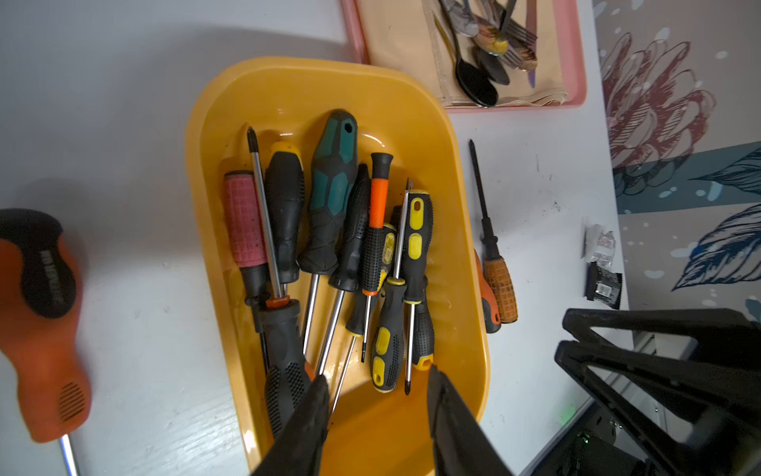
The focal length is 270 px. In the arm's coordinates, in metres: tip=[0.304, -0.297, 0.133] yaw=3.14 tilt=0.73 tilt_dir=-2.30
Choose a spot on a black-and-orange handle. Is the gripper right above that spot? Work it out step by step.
Black-and-orange handle: pixel (282, 350)
Spot straight below the gripper: (302, 318)
Error right in the picture ≈ -0.018 m
Error up in the picture ≈ -0.011 m
Picture right, in the arm's axes = (cos(yaw), sin(yaw)) = (cos(3.14), sin(3.14)) = (-1.000, 0.002)
Picture up, in the arm's axes = (-sin(yaw), cos(yaw)) = (-0.002, -1.000)
Move = error right × picture right + error up × picture up = -0.018 × (-1.000, 0.002) + (-0.011) × (-0.002, -1.000) = (0.018, 0.011) m
New position = tip + move = (0.304, -0.297) + (0.018, 0.011) = (0.322, -0.286) m
Distance to move = √(0.018² + 0.011²) = 0.021 m
Lined up (within 0.02 m)? 0.021 ≥ 0.02, so no
